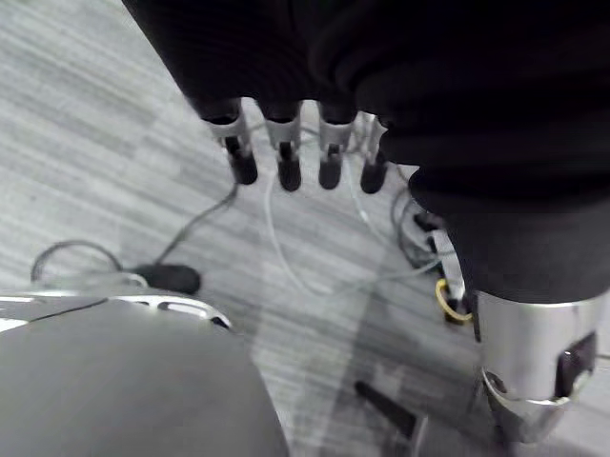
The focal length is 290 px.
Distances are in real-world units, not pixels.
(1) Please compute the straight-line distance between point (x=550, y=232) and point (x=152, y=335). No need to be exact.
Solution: 22 cm
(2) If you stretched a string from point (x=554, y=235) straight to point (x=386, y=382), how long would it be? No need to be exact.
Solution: 69 cm
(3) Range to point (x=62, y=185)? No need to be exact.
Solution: 52 cm
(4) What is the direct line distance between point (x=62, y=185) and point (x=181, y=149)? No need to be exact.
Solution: 21 cm
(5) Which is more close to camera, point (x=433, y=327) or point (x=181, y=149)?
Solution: point (x=181, y=149)
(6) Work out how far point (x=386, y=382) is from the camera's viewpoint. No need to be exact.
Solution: 67 cm
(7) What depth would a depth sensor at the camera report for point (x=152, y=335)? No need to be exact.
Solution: 19 cm
